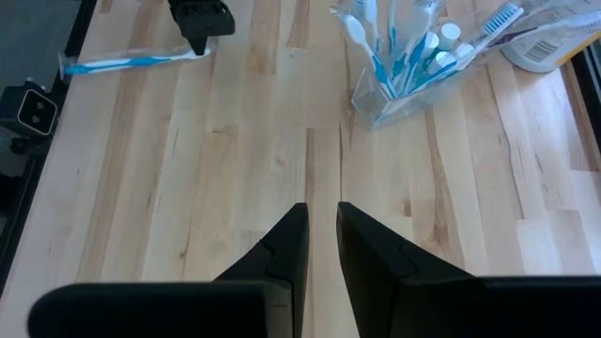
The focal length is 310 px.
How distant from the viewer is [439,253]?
1.175ft

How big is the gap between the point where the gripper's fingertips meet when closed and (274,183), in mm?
269

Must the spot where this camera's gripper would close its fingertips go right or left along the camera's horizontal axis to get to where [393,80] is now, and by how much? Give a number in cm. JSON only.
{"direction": "right", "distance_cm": 9.5}

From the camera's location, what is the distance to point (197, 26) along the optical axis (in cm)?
31.1

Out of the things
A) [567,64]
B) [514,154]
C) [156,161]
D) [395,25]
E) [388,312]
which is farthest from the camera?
[567,64]

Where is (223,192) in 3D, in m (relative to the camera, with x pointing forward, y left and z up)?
(0.368, 0.091, -0.031)

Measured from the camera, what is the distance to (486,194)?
15.18 inches

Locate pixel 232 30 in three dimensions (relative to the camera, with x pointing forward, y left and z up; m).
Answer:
(0.328, 0.072, 0.147)

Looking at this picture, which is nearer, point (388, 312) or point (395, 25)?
point (388, 312)

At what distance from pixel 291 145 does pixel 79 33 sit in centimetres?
34.2

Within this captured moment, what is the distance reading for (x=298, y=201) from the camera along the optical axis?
1.212ft

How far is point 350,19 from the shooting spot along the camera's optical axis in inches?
10.10

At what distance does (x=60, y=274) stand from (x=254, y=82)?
12.57 inches

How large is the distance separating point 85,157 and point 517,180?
21.54 inches

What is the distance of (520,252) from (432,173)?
0.137m

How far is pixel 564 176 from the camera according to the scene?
399mm

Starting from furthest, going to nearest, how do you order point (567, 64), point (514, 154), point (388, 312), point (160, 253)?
point (567, 64) > point (514, 154) > point (160, 253) > point (388, 312)

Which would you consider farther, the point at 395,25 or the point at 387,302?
the point at 395,25

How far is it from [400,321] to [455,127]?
0.411 meters

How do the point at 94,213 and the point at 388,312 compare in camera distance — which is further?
the point at 94,213

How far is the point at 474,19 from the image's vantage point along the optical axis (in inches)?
18.89

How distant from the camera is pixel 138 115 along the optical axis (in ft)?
1.289

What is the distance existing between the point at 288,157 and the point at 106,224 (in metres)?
0.225

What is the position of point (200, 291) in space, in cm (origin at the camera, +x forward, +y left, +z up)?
(3.5, 1.1, -1.4)

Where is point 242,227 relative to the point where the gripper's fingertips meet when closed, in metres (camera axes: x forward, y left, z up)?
(0.247, 0.076, -0.052)

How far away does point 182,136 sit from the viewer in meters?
0.387

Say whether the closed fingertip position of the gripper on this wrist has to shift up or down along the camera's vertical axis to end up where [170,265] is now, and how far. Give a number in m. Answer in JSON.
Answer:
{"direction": "down", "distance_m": 0.091}
